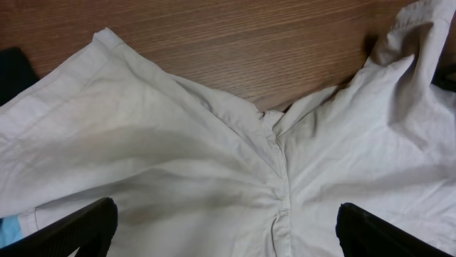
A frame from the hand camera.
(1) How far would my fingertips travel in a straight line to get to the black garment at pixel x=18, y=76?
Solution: Something like 30.3 centimetres.
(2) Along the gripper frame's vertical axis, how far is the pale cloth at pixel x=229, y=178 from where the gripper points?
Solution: Move 11.2 centimetres down.
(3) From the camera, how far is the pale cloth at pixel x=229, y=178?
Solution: Roughly 29.2 centimetres from the viewpoint.
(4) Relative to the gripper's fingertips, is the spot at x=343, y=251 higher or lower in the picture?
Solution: The spot at x=343, y=251 is lower in the picture.
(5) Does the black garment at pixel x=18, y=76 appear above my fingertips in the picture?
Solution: Yes.
